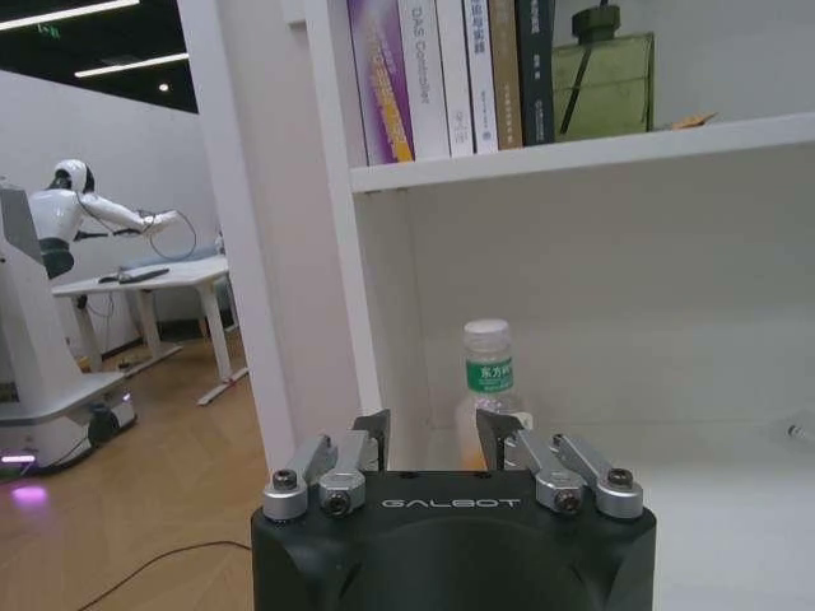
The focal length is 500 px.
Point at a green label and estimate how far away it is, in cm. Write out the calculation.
Pixel: (485, 376)
Edge pixels: (468, 378), (512, 375)
Apparent size = sqrt((512 - 468)**2 + (378 - 375)**2) = 44 px
Physical size ~ 3.9 cm
Distance from the camera = focal length * physical size / apparent size = 500 * 3.9 / 44 = 44.3 cm
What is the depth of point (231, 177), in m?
0.659
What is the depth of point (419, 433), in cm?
60.1
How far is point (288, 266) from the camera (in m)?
0.686
